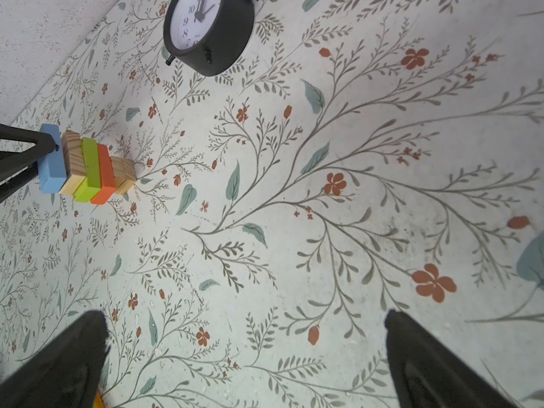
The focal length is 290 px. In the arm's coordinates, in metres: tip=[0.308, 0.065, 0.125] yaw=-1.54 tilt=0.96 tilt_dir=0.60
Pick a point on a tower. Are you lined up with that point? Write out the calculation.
Tower: pixel (90, 175)
Spot straight below the gripper: (356, 294)
Offset right in the image ≈ -0.241 m
Offset up in the image ≈ 0.098 m
Image right, in the arm's axes = (cos(yaw), sin(yaw)) = (cos(-1.54), sin(-1.54)) = (0.031, -1.000)
Image up, in the arm's axes = (-sin(yaw), cos(yaw)) = (1.000, 0.031)
Move = offset right × image right + offset up × image up = -0.241 × (0.031, -1.000) + 0.098 × (1.000, 0.031) = (0.091, 0.244) m
Target = tip + move = (0.308, 0.065) + (0.091, 0.244) = (0.399, 0.309) m
Distance to move = √(0.091² + 0.244²) = 0.260 m
Lined up (within 0.02 m)? 0.260 ≥ 0.02, so no
